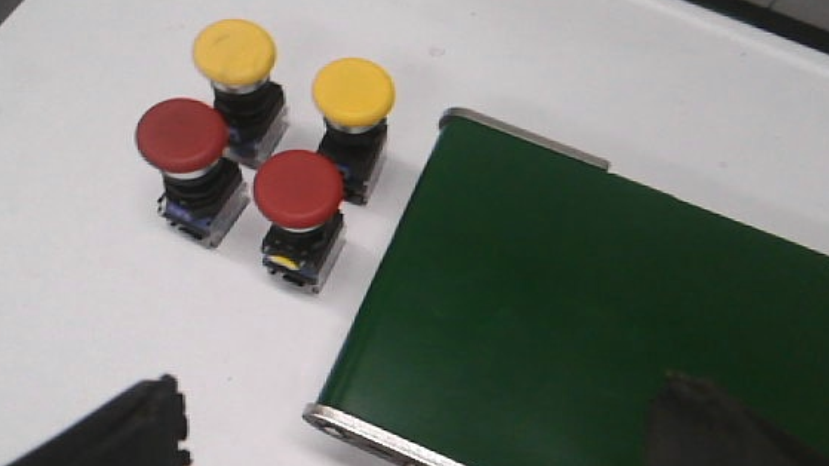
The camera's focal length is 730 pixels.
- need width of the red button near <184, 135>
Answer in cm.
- Around 3.8 centimetres.
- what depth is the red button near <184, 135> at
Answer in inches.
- Around 12.5 inches.
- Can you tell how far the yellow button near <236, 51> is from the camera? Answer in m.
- Around 0.342 metres.
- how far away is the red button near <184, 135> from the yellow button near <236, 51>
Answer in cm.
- Around 5.2 centimetres.
